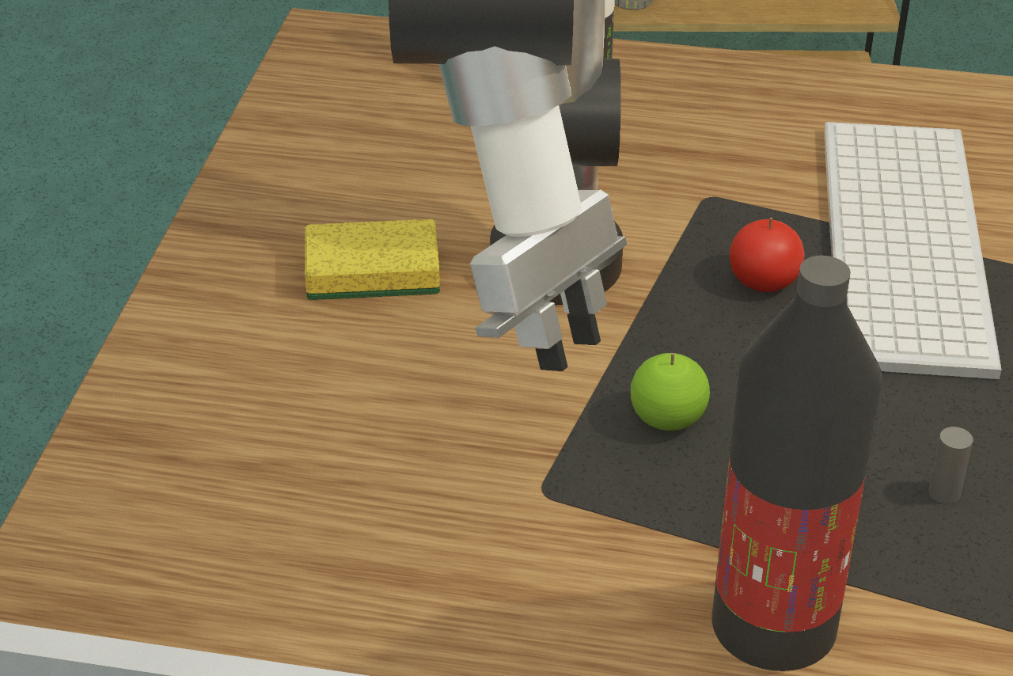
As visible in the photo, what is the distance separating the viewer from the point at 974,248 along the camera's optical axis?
1.589 meters

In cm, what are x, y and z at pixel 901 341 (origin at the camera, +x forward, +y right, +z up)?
(148.4, 32.4, -0.3)

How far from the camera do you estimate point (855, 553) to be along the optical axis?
1.322 meters

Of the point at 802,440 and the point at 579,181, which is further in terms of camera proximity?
the point at 579,181

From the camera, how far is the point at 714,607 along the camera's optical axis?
125.8cm

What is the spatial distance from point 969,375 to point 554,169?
0.607 meters

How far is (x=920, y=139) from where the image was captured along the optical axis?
1717mm

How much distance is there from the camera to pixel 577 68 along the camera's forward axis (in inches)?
56.22

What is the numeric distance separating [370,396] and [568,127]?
0.881 ft

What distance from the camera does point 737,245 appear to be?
5.048 feet

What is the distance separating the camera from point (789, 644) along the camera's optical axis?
1.220 meters

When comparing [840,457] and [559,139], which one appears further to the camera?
[840,457]

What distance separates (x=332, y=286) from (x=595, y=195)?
0.538 metres

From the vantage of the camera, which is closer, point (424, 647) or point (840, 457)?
point (840, 457)

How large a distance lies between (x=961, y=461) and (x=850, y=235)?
321 millimetres

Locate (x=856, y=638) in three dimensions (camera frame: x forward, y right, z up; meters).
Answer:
(1.260, 0.244, -0.210)

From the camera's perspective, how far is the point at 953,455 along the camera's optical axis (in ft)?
4.367
